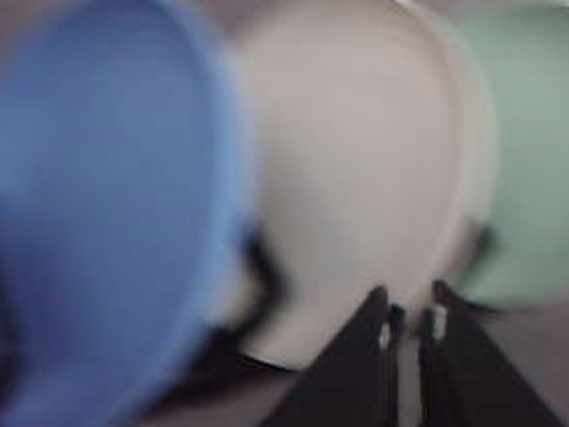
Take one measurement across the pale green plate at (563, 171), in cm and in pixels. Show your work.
Physical span: about 18.3 cm
Edges: (560, 1), (566, 291)
Apparent span = sqrt((566 - 560)^2 + (291 - 1)^2) = 290 px
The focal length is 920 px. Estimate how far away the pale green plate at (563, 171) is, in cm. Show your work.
Depth = focal length * physical span / apparent span = 920 * 18.3 / 290 = 58.1 cm
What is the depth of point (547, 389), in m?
0.581
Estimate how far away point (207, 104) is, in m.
0.381
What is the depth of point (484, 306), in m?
0.617
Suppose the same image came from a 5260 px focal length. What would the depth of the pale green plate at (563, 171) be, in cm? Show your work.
Depth = focal length * physical span / apparent span = 5260 * 18.3 / 290 = 331.9 cm
